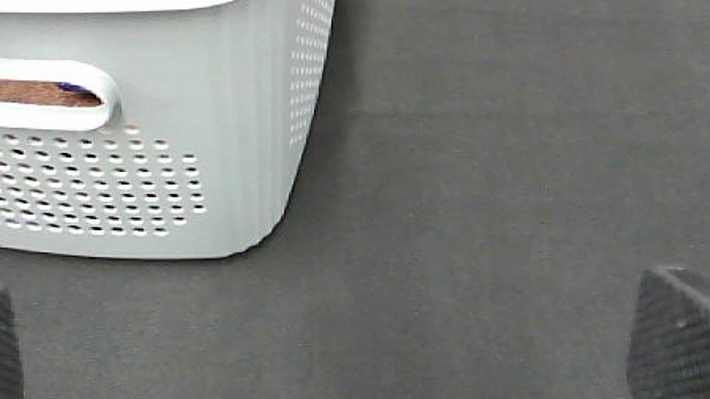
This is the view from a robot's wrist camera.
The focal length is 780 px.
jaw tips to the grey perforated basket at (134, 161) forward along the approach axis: 20.1 cm
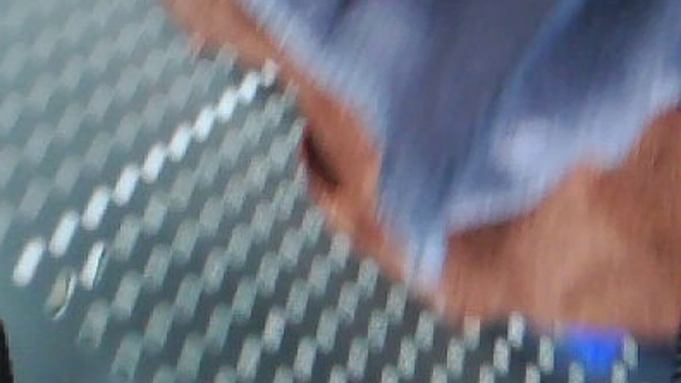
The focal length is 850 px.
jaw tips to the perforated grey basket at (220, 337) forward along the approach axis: 8.8 cm
